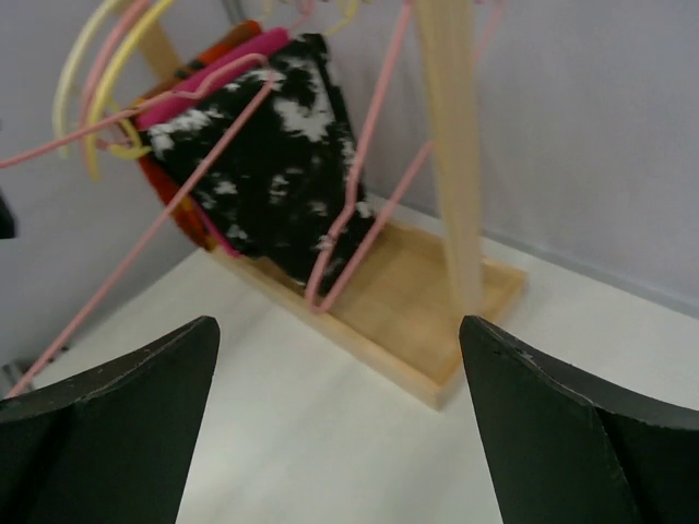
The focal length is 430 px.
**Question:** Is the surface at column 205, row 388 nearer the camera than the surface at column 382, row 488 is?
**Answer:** Yep.

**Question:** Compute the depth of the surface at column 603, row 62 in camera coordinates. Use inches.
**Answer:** 19.2

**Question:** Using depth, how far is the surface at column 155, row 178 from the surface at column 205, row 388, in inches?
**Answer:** 20.6

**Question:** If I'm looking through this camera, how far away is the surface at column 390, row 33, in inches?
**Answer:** 26.1

